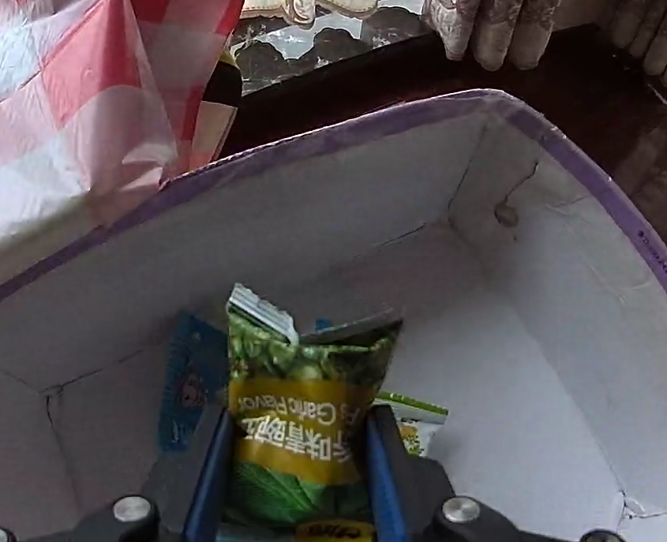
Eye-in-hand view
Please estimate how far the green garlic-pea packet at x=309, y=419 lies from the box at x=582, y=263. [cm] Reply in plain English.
The direct distance between the green garlic-pea packet at x=309, y=419 and the box at x=582, y=263 works out to 18.9 cm.

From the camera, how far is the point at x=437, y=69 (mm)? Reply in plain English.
In camera coordinates, the point at x=437, y=69 has a depth of 1098 mm.

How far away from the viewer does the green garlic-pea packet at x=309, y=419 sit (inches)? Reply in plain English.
The green garlic-pea packet at x=309, y=419 appears at a camera distance of 4.1 in.

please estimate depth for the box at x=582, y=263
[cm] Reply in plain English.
Looking through the camera, the box at x=582, y=263 is about 23.1 cm away.

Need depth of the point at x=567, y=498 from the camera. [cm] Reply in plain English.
From the viewpoint of this photo, the point at x=567, y=498 is 23.6 cm away.

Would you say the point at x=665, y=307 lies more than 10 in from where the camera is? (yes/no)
no

